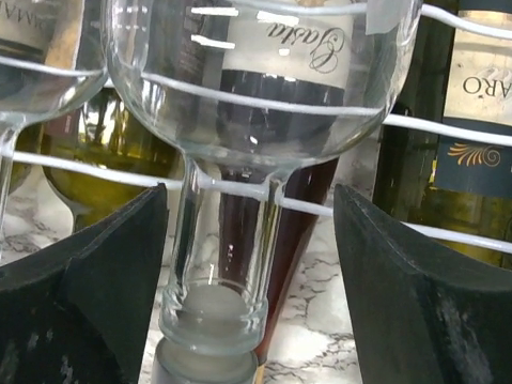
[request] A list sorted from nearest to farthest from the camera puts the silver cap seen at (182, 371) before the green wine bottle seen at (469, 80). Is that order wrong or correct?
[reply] correct
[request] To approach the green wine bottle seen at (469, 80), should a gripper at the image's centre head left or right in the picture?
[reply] right
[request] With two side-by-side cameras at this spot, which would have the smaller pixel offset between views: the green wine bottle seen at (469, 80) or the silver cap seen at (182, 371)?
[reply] the green wine bottle
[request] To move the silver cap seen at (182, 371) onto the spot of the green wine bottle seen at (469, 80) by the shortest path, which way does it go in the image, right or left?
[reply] right
